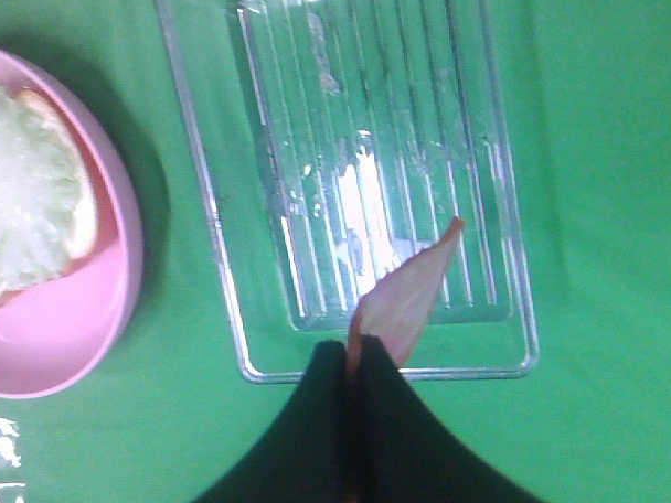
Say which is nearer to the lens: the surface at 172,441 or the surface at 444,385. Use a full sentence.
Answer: Of the two, the surface at 172,441 and the surface at 444,385, the one nearest the camera is the surface at 444,385.
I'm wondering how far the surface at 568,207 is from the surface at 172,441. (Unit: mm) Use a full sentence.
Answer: From the surface at 172,441 to the surface at 568,207 it is 265 mm.
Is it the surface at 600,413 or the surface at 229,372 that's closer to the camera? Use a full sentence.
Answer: Of the surface at 600,413 and the surface at 229,372, the one in front from the camera's view is the surface at 600,413.
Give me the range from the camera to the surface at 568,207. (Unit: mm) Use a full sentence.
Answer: In camera coordinates, the surface at 568,207 has a depth of 245 mm.
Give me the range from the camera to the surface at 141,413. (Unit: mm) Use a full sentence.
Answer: The range from the camera to the surface at 141,413 is 348 mm.
